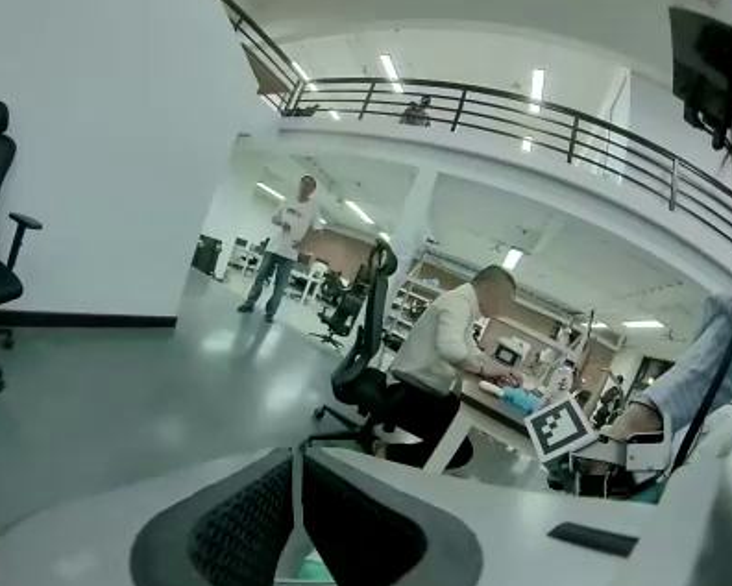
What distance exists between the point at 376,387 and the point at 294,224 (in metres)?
2.522

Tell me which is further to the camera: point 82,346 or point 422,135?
point 422,135

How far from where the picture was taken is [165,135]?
1.354 m

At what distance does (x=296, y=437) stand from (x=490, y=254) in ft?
14.516

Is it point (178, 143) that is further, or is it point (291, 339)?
point (291, 339)

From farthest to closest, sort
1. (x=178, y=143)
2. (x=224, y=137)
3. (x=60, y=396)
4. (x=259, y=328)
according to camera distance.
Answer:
1. (x=259, y=328)
2. (x=224, y=137)
3. (x=178, y=143)
4. (x=60, y=396)

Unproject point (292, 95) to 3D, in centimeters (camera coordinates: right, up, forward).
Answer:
(-103.2, 329.8, 402.4)

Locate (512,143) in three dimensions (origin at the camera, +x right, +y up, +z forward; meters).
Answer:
(1.736, 1.691, 3.009)

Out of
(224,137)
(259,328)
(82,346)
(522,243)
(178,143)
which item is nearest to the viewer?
(82,346)

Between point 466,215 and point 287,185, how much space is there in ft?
12.049

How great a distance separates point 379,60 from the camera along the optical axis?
5020 mm

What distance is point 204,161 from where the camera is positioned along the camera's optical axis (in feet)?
5.553

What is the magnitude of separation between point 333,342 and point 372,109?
11.505 ft

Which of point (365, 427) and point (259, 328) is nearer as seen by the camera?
point (365, 427)

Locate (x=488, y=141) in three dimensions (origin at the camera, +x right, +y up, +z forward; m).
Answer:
(1.459, 1.713, 3.047)

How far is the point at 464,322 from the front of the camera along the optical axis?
128.9 centimetres

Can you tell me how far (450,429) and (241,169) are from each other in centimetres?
549.4

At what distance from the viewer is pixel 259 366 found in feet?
6.919

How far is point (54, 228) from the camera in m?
0.921

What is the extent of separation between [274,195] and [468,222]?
12.704 ft

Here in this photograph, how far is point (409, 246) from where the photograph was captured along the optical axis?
3228 mm

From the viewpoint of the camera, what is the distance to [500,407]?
33.68 inches

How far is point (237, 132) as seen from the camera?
1852 millimetres
